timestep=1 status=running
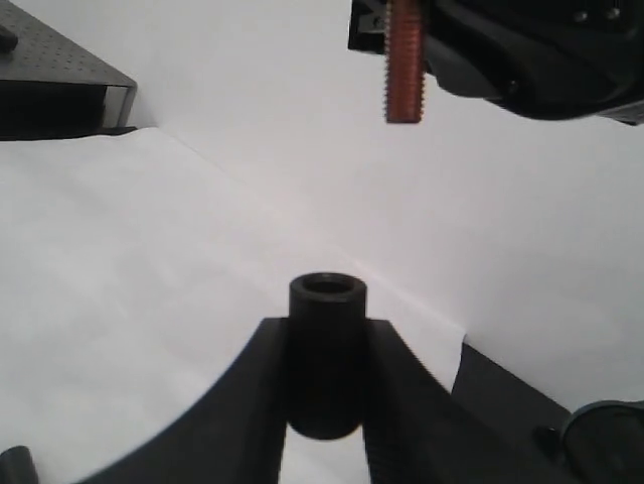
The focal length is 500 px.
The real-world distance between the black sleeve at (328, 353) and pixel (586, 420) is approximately 36 centimetres.
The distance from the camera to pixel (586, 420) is 37 centimetres.
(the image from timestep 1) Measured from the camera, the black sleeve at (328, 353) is 10 centimetres away.
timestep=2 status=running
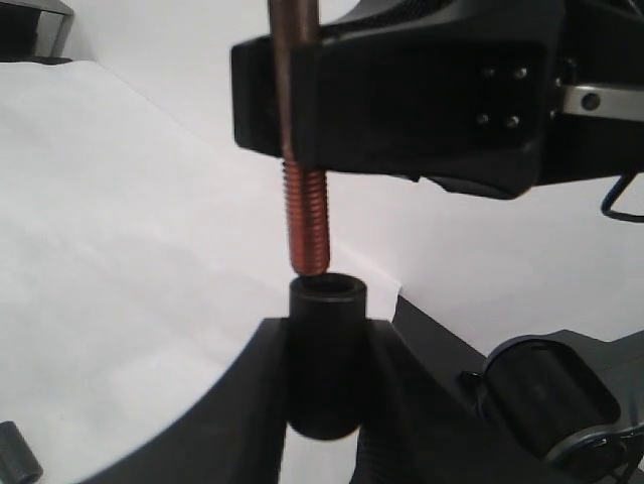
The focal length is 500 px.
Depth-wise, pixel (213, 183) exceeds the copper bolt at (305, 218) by 56 centimetres.
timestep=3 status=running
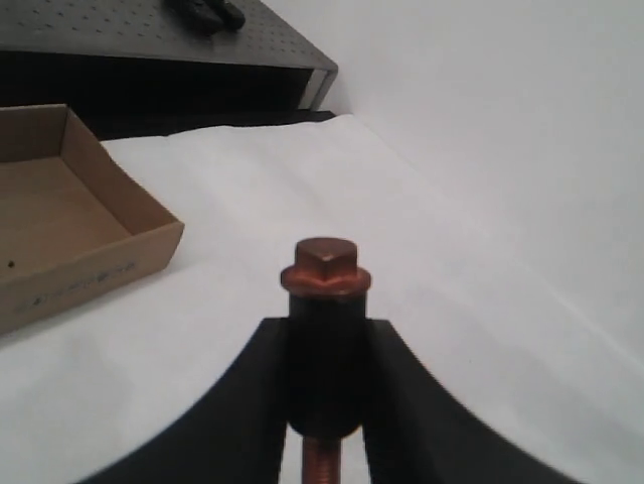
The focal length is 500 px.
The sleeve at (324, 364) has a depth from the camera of 10 centimetres.
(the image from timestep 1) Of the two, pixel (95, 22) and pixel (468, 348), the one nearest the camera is pixel (468, 348).
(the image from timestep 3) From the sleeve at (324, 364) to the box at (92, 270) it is 25 centimetres.
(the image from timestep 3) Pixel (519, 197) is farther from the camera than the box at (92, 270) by 37 centimetres.
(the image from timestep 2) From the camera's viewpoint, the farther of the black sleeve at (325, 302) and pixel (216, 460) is the black sleeve at (325, 302).
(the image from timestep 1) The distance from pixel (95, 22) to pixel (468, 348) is 77 centimetres.
